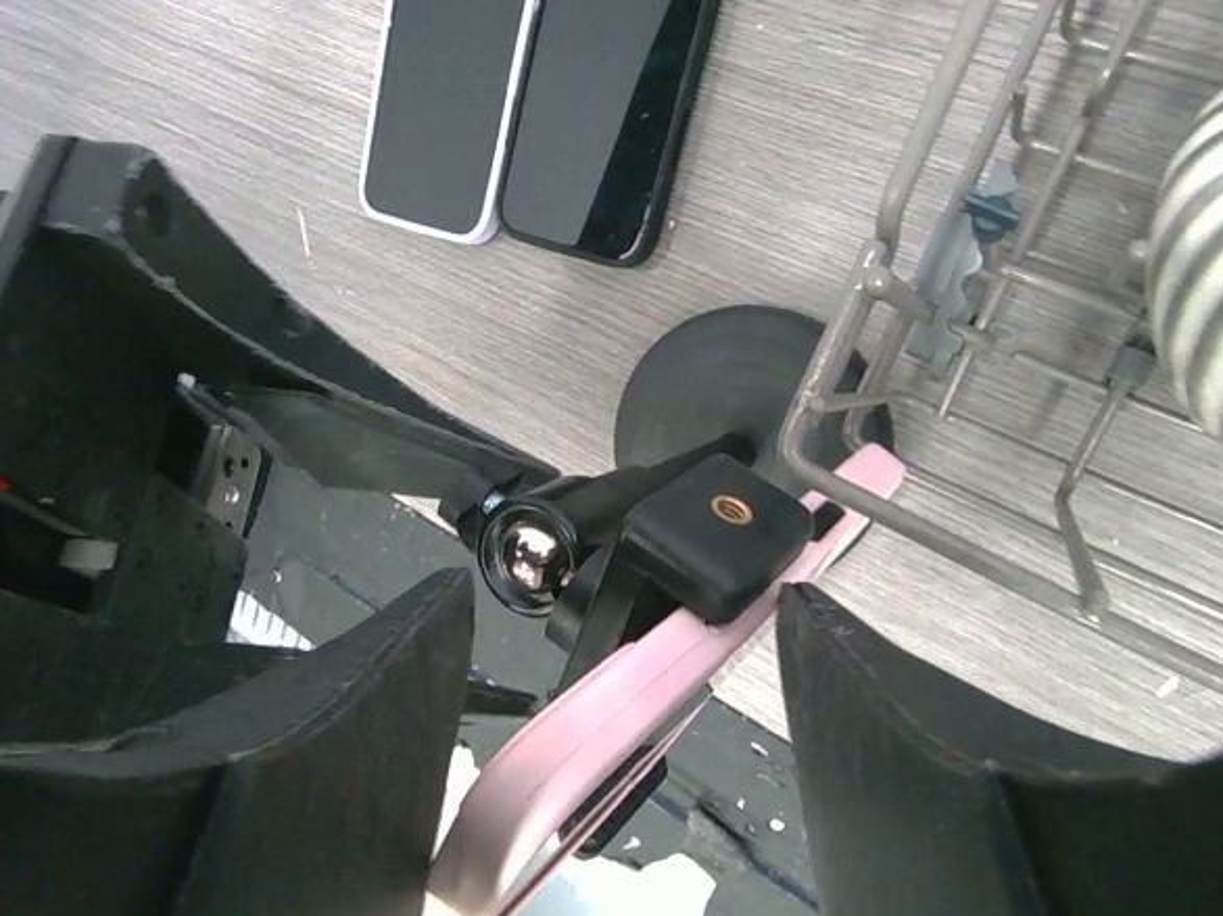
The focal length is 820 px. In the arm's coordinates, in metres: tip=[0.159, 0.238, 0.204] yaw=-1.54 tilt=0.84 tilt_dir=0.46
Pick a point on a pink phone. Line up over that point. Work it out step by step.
Pink phone: pixel (641, 697)
Spot straight below the gripper: (622, 598)
Gap right in the picture ≈ 0.015 m
Gap up in the picture ≈ -0.008 m
Picture right, in the arm's axes = (cos(yaw), sin(yaw)) = (cos(-1.54), sin(-1.54)) = (0.031, -1.000)
Picture up, in the arm's axes = (-sin(yaw), cos(yaw)) = (1.000, 0.031)
Move = gap right × picture right + gap up × picture up = 0.015 × (0.031, -1.000) + (-0.008) × (1.000, 0.031) = (-0.008, -0.015) m
Target = tip + move = (0.159, 0.238) + (-0.008, -0.015) = (0.151, 0.223) m
Distance to move = √((-0.008)² + (-0.015)²) = 0.017 m
Lined up already (within 0.02 m)? 0.017 < 0.02, so yes
